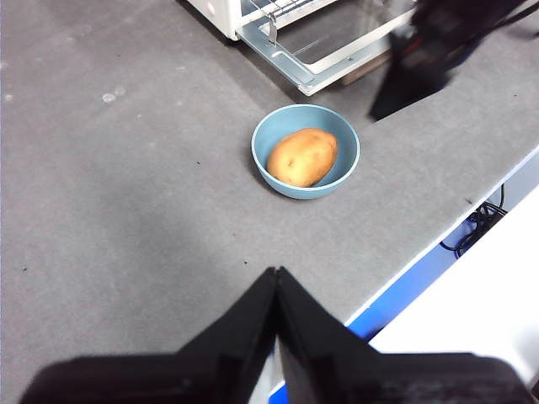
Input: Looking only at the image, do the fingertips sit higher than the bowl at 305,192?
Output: No.
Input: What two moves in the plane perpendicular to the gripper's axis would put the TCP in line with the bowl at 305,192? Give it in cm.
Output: Right: 3.1 centimeters, down: 6.3 centimeters.
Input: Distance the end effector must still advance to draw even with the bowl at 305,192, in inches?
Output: 11.3 inches.
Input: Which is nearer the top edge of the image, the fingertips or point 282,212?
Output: Point 282,212.
